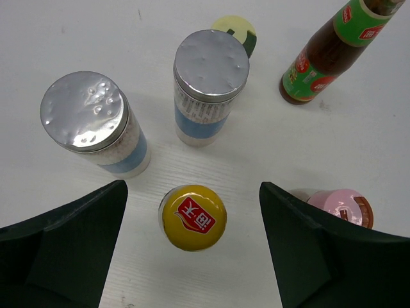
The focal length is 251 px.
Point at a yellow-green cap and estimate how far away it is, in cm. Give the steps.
Pixel: (235, 29)
Edges: (220, 17), (255, 44)
Size in pixels = √((255 - 220)² + (44 - 17)²) = 44 px
Real size ≈ 4.4 cm
Distance from the camera = focal length · real size / size in pixels = 251 · 4.4 / 44 = 25.1 cm
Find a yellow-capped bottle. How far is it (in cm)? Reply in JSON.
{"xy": [192, 216], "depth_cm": 12.0}
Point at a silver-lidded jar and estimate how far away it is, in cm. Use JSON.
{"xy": [83, 112], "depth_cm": 16.6}
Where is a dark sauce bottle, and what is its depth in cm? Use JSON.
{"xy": [320, 64], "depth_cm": 26.2}
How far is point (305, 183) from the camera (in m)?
0.325
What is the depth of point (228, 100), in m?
0.194
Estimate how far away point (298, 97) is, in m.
0.328
